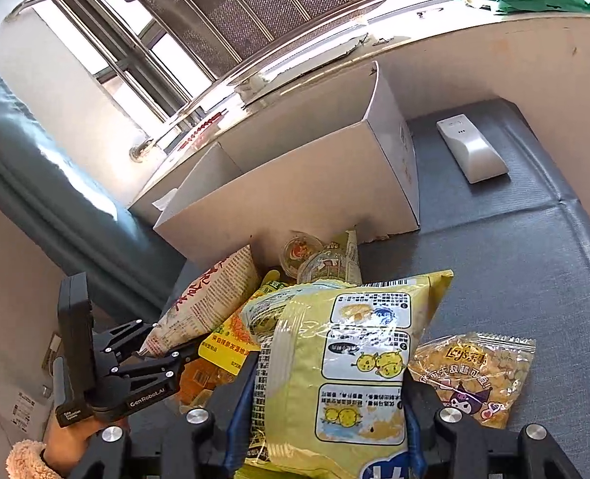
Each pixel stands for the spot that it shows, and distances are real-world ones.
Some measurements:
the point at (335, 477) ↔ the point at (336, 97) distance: 41 centimeters
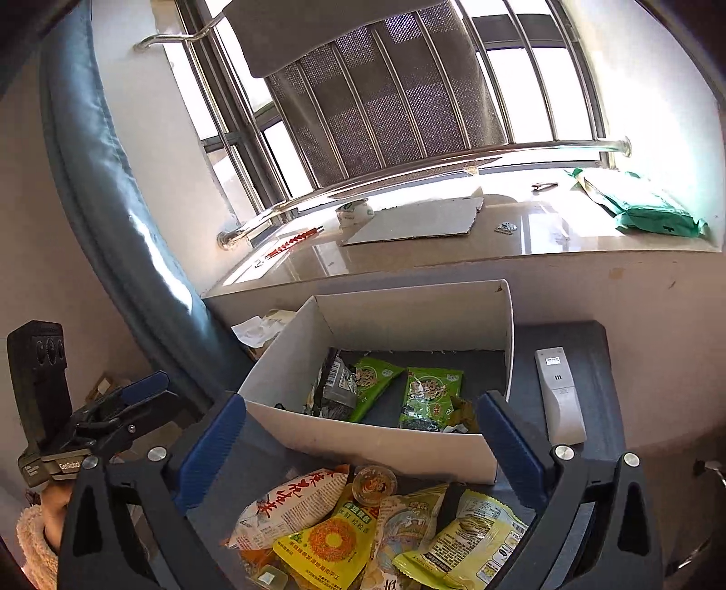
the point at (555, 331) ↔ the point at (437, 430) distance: 24 centimeters
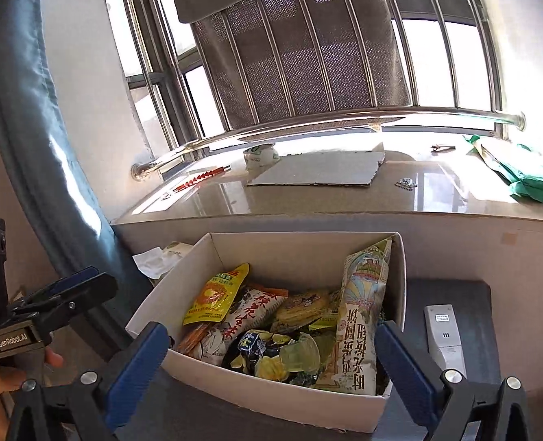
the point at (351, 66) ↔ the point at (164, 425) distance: 88 centimeters
